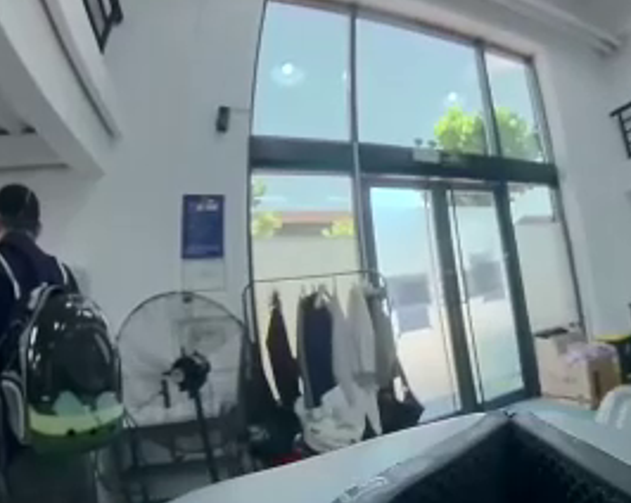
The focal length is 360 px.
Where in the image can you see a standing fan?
(176, 342)

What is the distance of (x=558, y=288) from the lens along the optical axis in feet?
11.495

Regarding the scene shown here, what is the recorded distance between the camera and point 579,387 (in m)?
2.583

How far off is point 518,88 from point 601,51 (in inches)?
74.31

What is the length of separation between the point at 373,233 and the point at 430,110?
1.571 m

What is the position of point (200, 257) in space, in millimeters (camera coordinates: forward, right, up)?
(2814, -826, -43)

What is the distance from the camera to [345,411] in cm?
259.8

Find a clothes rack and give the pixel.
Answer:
(326,347)

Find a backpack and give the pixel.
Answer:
[27,366]

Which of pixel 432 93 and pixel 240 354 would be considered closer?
pixel 240 354

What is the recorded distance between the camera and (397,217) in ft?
11.117

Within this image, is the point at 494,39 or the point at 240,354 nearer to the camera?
the point at 240,354

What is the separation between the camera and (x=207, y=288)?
278.5 cm

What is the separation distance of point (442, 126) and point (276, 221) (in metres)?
2.016

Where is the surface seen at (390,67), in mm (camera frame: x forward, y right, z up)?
(3683, 672, 2004)

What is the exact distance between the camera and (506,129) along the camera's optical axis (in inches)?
150.18

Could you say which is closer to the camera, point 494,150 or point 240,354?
point 240,354

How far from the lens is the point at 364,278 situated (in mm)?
3018

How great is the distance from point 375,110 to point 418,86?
0.650 metres

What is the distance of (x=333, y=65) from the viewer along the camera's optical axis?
357.1cm
